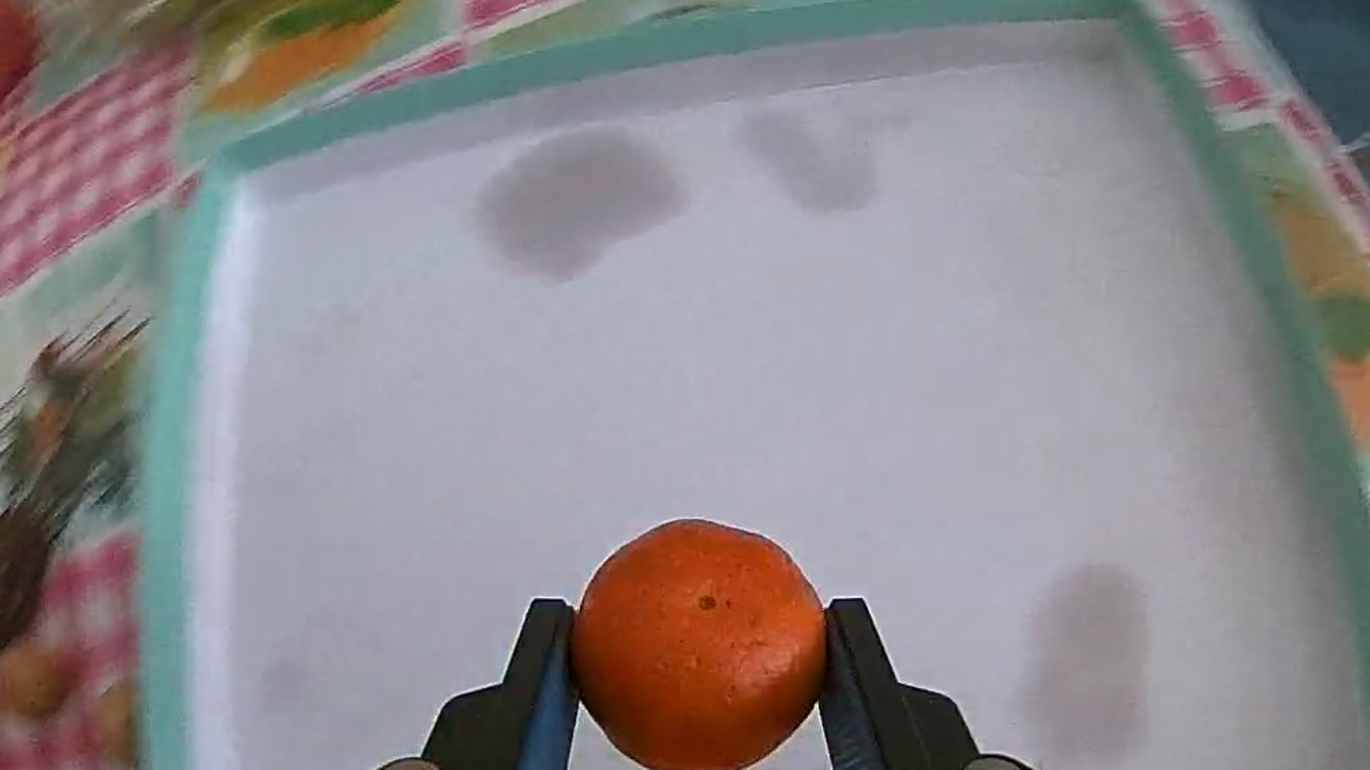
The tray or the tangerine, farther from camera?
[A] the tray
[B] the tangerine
A
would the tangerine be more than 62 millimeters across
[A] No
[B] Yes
A
